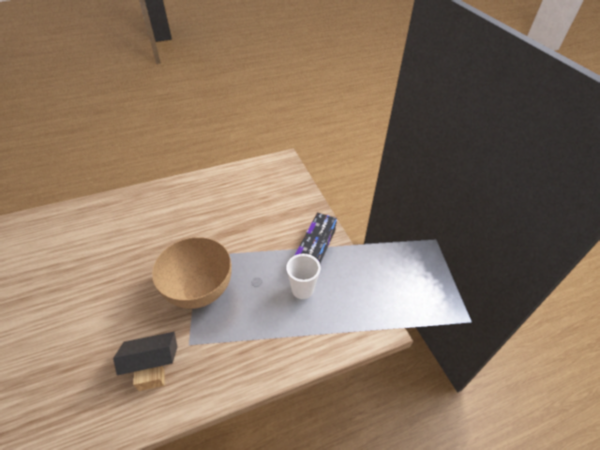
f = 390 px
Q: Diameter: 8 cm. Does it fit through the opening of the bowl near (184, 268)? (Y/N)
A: Y.
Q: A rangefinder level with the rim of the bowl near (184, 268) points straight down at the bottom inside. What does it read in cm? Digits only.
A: 8
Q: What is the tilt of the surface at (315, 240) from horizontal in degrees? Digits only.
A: 0
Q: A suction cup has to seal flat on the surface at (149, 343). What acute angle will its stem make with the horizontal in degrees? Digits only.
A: 50
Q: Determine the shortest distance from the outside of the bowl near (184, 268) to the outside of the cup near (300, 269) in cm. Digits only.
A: 12
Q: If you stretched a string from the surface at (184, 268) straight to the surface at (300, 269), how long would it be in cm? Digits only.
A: 26
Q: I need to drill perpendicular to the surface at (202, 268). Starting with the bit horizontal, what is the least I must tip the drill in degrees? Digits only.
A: 51
